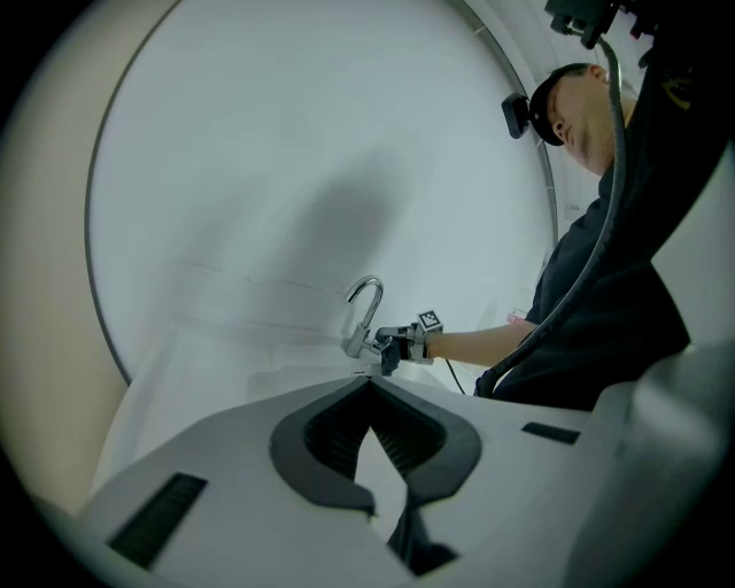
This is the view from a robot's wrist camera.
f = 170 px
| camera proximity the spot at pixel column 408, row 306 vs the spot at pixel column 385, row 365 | The spot at pixel column 385, row 365. |
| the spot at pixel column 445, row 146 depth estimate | 50 centimeters. |
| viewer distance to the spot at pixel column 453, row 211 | 61 centimeters. |
